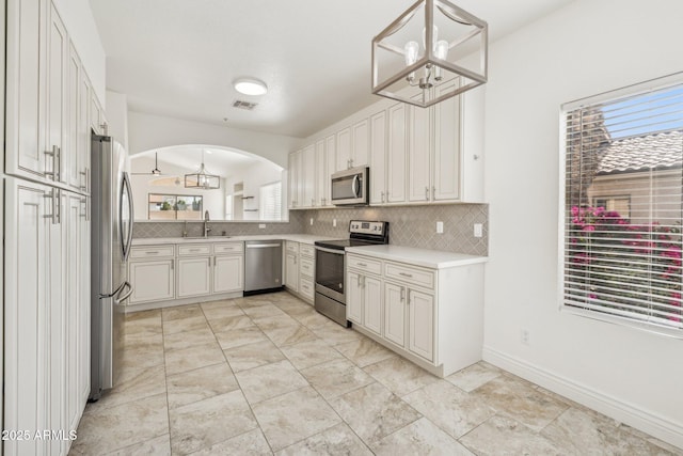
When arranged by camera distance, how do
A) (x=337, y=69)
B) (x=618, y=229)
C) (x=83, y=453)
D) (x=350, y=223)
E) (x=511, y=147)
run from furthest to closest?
1. (x=350, y=223)
2. (x=337, y=69)
3. (x=511, y=147)
4. (x=618, y=229)
5. (x=83, y=453)

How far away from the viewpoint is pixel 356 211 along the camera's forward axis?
14.4 ft

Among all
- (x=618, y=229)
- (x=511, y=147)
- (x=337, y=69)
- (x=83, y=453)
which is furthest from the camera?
(x=337, y=69)

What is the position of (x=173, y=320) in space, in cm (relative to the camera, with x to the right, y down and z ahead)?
(-191, 106, 358)

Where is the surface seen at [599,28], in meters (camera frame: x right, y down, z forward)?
(1.60, -1.24, 1.96)

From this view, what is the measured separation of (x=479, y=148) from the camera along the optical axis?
8.54 feet

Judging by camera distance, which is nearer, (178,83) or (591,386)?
(591,386)

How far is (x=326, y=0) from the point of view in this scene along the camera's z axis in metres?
2.09

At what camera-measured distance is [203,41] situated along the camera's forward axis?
255 cm

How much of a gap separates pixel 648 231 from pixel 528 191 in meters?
0.71

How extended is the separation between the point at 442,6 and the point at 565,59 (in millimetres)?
1525

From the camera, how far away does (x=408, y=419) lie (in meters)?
1.88

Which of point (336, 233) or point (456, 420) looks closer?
point (456, 420)

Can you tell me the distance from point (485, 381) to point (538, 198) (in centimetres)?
140

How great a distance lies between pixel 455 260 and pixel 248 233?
363cm

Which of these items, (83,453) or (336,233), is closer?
(83,453)

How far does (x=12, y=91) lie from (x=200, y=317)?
3.20m

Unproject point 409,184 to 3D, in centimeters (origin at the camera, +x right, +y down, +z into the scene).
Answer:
(65, -42, 303)

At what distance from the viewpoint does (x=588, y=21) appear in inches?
78.8

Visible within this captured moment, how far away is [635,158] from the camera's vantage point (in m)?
1.83

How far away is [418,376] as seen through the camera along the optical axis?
238 centimetres

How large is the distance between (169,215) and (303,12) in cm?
950

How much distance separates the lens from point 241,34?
8.08 feet
